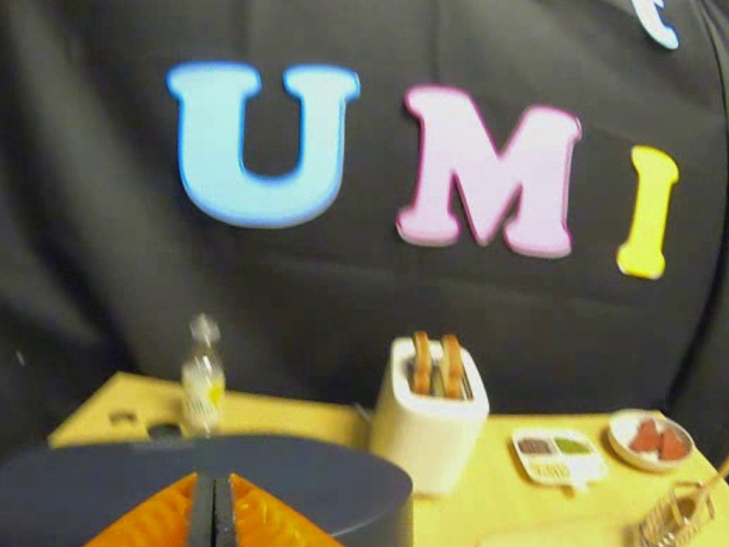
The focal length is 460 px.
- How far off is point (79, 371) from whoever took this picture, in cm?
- 72.2cm
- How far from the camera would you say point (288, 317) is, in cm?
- 74.5cm
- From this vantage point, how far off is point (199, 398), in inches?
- 24.0in
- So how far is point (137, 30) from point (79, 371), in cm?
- 76.2cm
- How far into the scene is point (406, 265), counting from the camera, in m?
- 0.745m
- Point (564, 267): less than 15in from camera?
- no
